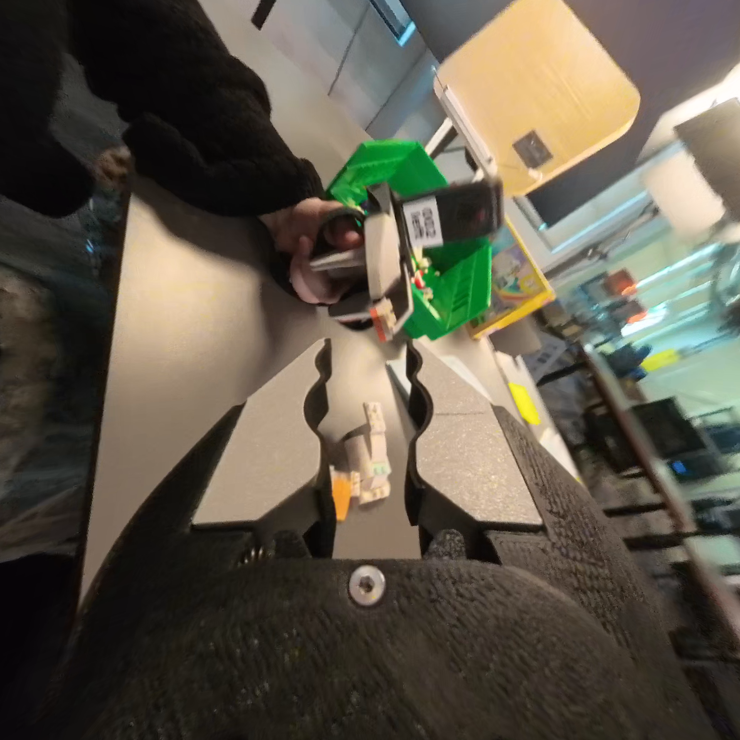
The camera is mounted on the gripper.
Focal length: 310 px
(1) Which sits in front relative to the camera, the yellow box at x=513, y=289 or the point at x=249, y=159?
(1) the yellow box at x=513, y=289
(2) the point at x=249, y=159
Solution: (2) the point at x=249, y=159
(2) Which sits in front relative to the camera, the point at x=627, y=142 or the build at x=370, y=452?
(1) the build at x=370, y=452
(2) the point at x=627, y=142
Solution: (1) the build at x=370, y=452
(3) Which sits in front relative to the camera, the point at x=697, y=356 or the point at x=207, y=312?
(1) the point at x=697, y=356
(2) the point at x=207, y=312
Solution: (2) the point at x=207, y=312
